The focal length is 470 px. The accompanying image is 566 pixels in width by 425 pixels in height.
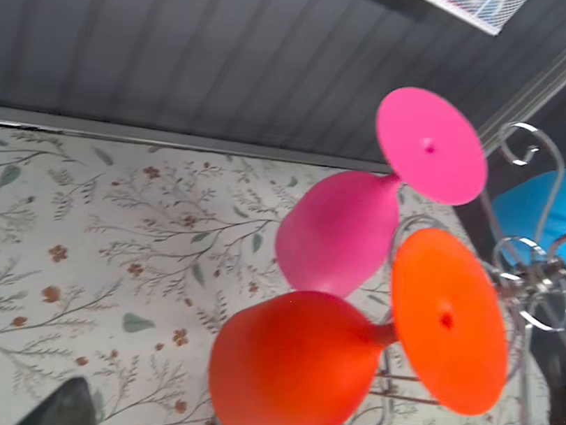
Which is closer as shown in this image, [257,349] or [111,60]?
[257,349]

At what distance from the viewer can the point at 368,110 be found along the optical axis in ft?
2.534

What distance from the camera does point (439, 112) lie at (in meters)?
0.285

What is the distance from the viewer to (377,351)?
0.862ft

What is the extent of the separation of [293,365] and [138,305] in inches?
11.12

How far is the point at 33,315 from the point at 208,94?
322 millimetres

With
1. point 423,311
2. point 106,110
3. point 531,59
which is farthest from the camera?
point 531,59

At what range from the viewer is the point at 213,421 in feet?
1.595

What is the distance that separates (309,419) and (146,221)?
347 millimetres

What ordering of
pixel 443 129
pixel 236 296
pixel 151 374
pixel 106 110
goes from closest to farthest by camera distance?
1. pixel 443 129
2. pixel 151 374
3. pixel 236 296
4. pixel 106 110

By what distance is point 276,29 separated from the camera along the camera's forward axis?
577 millimetres

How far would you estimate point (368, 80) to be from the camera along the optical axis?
710 mm

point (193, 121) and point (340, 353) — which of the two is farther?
point (193, 121)

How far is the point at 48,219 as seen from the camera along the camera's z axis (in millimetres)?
506

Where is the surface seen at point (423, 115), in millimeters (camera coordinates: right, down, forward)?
(87, -56, 279)

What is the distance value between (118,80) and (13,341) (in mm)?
289

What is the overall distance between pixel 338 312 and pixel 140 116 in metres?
0.466

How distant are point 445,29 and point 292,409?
576 mm

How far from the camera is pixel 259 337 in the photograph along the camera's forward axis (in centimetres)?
28.7

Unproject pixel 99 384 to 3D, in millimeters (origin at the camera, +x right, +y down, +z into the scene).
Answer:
(-158, 135, 456)

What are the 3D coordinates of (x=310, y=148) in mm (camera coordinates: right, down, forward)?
(50, -108, 817)

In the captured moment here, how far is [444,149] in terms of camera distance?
0.277 m

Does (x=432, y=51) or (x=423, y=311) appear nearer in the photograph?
(x=423, y=311)
